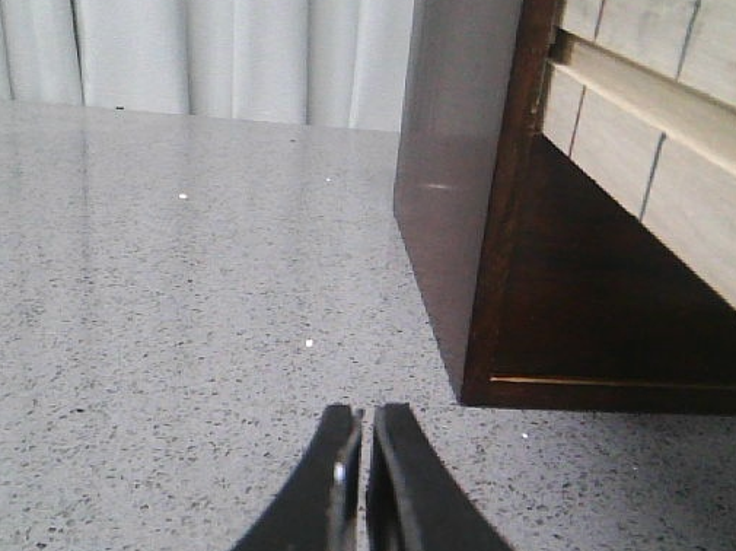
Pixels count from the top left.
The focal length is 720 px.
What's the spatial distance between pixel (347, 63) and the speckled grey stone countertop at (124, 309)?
The distance is about 47.3 centimeters.
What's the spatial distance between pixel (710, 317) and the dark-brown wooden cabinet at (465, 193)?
The distance is about 11.1 centimeters.
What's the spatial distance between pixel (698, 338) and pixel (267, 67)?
The distance is about 55.3 centimeters.
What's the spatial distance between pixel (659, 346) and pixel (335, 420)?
The distance is about 23.1 centimeters.
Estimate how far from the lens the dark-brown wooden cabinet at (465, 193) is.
About 30.3 centimeters.
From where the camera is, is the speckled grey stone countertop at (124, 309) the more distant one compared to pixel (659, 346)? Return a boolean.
True
